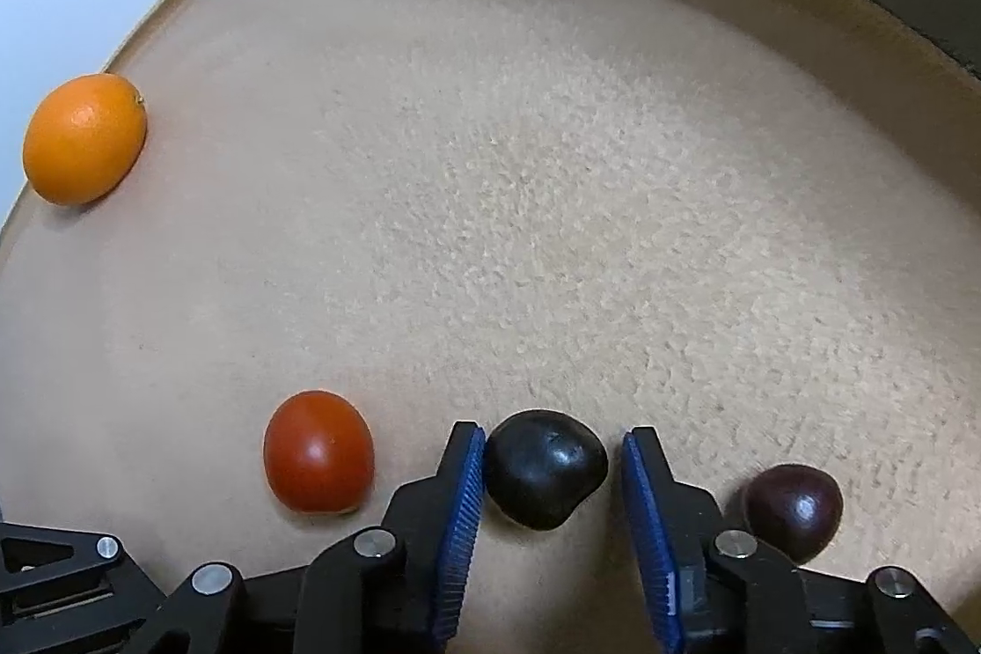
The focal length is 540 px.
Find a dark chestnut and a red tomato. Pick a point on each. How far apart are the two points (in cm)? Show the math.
Dark chestnut: at (544, 469), depth ≈ 11.2 cm
Red tomato: at (317, 450), depth ≈ 11.9 cm
Difference in the image plane ≈ 5.4 cm
Depth difference = 11.9 − 11.2 = 0.7 cm
Distance = √(difference in the image plane² + depth difference²) = √(5.4² + 0.7²) = 5.4 cm
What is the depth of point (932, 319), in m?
0.112
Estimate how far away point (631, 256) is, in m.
0.137
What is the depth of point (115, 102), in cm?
18.7
